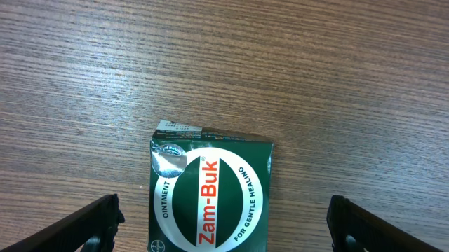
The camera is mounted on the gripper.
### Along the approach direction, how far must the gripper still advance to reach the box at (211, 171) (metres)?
Close to 0.022 metres.

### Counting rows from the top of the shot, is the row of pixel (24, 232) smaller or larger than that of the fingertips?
The row number is larger for pixel (24, 232).

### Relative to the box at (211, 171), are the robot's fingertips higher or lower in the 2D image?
In the 2D image, the robot's fingertips appear lower than the box at (211, 171).

